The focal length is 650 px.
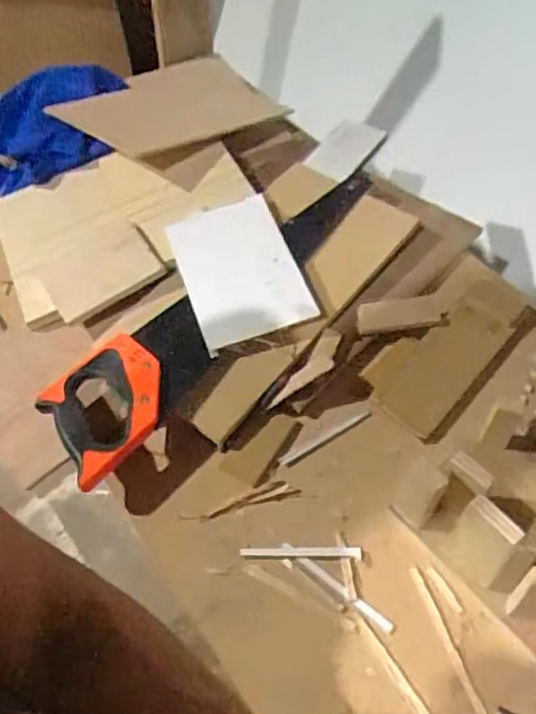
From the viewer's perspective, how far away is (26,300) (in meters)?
0.73

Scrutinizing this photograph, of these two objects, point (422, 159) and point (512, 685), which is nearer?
point (512, 685)

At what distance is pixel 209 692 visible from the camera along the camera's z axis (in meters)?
0.40

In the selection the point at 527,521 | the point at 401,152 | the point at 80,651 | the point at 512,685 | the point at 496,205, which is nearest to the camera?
the point at 80,651

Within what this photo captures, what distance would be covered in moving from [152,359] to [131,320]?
69 mm

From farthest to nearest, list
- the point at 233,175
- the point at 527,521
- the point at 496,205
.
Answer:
the point at 496,205
the point at 233,175
the point at 527,521

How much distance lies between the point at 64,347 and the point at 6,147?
31.5cm

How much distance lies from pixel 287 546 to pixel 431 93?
0.70m

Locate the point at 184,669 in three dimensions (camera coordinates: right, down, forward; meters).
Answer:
(-0.050, 0.187, 0.387)

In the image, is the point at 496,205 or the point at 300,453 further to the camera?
the point at 496,205

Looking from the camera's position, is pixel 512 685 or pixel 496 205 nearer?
pixel 512 685

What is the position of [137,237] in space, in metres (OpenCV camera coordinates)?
(-0.147, -0.134, 0.723)

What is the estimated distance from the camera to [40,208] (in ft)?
2.58

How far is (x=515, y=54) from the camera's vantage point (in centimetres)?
92.1

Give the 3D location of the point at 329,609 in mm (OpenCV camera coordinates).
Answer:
(52, 216, 555)

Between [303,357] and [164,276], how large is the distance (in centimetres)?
17.6

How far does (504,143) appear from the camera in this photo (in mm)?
1063

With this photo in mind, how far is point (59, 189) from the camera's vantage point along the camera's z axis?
0.79 m

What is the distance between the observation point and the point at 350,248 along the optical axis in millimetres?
715

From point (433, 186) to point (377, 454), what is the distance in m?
0.63

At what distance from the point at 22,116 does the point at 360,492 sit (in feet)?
1.99

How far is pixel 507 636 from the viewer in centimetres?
54.0

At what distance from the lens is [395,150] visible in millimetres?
1025
